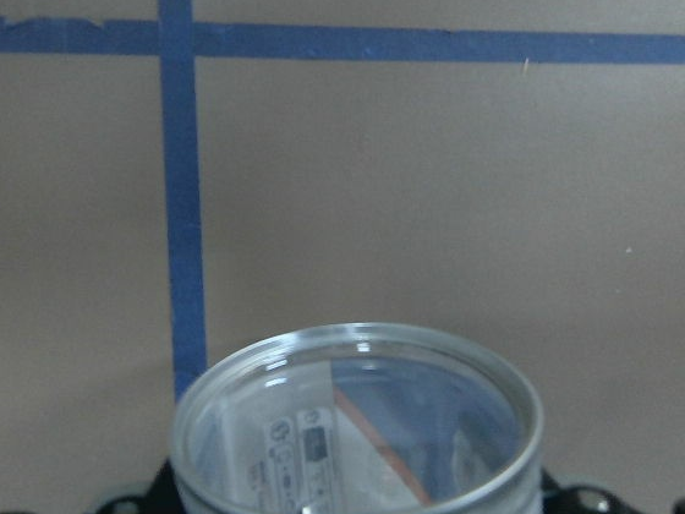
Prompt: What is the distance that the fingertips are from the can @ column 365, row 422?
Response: 0.019 m

